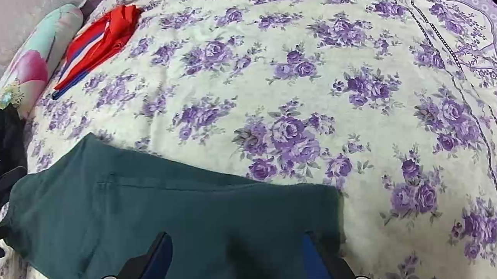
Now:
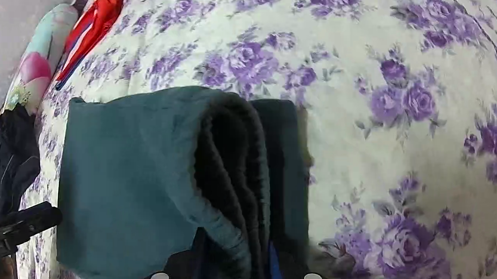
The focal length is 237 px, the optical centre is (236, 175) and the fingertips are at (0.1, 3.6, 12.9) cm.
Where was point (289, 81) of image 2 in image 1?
[330, 168]
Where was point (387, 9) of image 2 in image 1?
[411, 108]
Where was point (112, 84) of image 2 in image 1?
[129, 118]
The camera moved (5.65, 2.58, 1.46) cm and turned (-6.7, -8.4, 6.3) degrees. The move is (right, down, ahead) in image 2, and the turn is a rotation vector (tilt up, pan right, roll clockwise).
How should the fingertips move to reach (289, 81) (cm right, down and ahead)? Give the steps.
Same point in image 1: (330, 168)
Lens distortion: small
Without the rotation = (330, 168) rotated by (6.7, 8.4, -6.3) degrees = (372, 125)
Parallax in x = 372 - 289 = 83 px
Pixels from centre = 372 - 236 = 136 px
Depth = (focal length * move right - pixels from centre * move ahead) / parallax = (237 * 5.65 - 136 * 1.46) / 83 = (1339.05 - 198.56) / 83 = 1140.49 / 83 = 13.7 cm
Right of the camera: about 3.3 cm
Down from the camera: about -5.9 cm
Offset = (right, down, depth) - fingertips = (3.3, -5.9, 13.7) - (0.1, 3.6, 12.9) = (3.2, -9.5, 0.8) cm
Is that point where the fingertips would close? no
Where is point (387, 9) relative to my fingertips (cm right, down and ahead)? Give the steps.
Same point in image 1: (411, 108)
Lens distortion: noticeable, but triangulation still works here
Without the rotation = (411, 108) rotated by (6.7, 8.4, -6.3) degrees = (471, 40)
Parallax in x = 471 - 387 = 84 px
Pixels from centre = 471 - 236 = 235 px
Depth = (focal length * move right - pixels from centre * move ahead) / parallax = (237 * 5.65 - 235 * 1.46) / 84 = (1339.05 - 343.1) / 84 = 995.95 / 84 = 11.9 cm
Right of the camera: about 11.4 cm
Down from the camera: about -12.6 cm
Offset = (right, down, depth) - fingertips = (11.4, -12.6, 11.9) - (0.1, 3.6, 12.9) = (11.3, -16.2, -1.0) cm
Is that point where the fingertips would close? no
